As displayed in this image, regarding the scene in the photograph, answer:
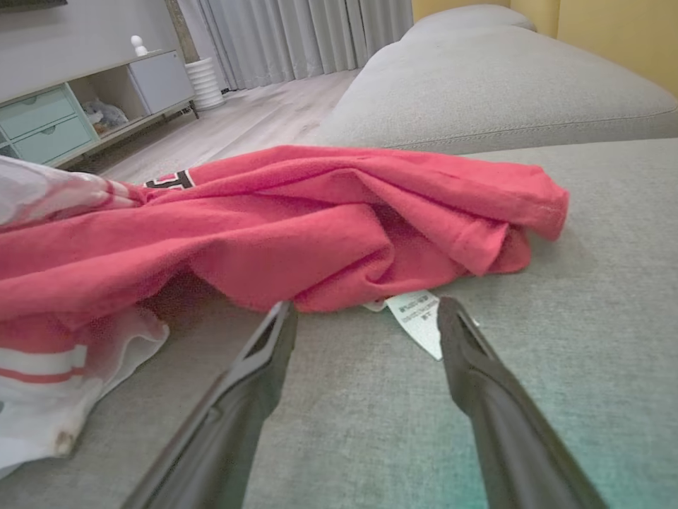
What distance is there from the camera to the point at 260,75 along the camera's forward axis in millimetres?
3665

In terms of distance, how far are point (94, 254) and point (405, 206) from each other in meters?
0.141

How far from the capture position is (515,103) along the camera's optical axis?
0.475 meters

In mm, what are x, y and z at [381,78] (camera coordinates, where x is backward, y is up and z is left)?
(-754, 369, -89)

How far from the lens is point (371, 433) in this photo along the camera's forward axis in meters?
0.114

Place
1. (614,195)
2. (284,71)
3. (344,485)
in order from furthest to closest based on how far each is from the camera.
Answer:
(284,71) > (614,195) > (344,485)

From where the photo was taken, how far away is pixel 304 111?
7.724 feet

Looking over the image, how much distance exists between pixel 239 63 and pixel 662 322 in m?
4.166

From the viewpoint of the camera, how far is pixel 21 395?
148mm

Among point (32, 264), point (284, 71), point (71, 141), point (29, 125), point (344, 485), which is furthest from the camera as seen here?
point (284, 71)

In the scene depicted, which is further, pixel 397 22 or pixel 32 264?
pixel 397 22

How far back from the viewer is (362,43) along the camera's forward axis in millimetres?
3281

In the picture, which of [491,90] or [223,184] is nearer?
[223,184]

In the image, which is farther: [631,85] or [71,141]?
[71,141]

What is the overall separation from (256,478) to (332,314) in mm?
73

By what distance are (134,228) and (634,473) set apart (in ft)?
0.694

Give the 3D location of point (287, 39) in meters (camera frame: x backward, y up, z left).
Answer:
(-3.423, 2.009, 0.473)

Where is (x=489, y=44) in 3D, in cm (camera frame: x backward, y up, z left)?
(-78.7, 47.0, -33.7)

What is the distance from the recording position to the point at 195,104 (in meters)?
3.075

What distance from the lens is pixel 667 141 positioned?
270 millimetres

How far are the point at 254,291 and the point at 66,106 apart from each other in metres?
2.407

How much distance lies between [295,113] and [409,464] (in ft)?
8.049

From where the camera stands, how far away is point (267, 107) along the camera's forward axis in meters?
2.676
